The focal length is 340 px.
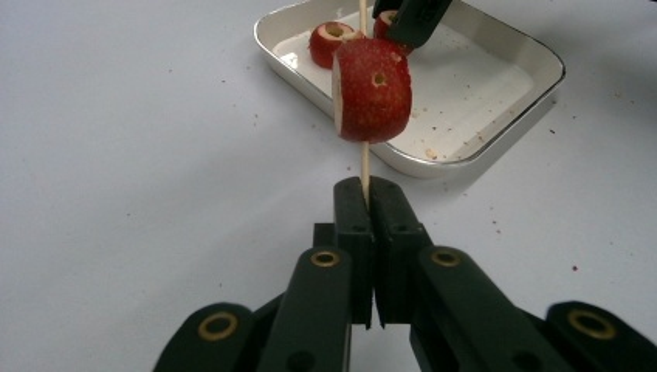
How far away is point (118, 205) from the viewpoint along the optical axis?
0.14 meters

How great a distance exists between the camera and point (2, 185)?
0.466 feet

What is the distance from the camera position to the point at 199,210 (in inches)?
5.64

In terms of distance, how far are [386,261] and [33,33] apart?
0.26 m

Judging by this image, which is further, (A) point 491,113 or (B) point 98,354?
(A) point 491,113

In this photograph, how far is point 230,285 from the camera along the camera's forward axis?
0.13 metres

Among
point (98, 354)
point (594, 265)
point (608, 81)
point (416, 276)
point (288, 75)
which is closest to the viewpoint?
point (416, 276)

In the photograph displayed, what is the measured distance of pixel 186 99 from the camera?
18.2cm

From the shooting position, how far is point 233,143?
16.7 cm

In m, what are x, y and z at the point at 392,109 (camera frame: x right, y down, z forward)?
(0.016, -0.019, 0.082)

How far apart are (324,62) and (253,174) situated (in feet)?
0.28

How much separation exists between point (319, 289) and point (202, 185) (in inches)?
4.21

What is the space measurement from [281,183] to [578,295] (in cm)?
13.3

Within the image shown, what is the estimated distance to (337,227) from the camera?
3.14 inches

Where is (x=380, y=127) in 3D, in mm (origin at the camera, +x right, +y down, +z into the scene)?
(13, -15, 84)

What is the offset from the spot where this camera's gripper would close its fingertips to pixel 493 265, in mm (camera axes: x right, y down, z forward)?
(60, 26, 27)

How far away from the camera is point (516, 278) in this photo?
138 mm

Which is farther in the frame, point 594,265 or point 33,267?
point 594,265

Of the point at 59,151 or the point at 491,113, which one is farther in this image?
the point at 491,113

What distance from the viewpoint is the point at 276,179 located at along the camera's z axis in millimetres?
157

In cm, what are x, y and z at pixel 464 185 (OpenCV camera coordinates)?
(6.6, -0.1, 16.5)

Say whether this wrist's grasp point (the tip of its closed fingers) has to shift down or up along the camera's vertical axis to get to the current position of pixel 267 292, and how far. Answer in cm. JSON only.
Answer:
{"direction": "down", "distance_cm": 3.2}

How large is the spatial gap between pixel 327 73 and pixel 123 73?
4.61 inches

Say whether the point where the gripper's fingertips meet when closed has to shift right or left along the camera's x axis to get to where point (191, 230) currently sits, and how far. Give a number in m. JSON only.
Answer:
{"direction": "left", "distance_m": 0.066}

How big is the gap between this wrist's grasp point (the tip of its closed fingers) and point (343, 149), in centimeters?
6.3

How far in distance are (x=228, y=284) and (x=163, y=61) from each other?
0.15m

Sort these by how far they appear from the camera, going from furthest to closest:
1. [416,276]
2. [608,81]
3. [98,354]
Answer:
1. [608,81]
2. [98,354]
3. [416,276]
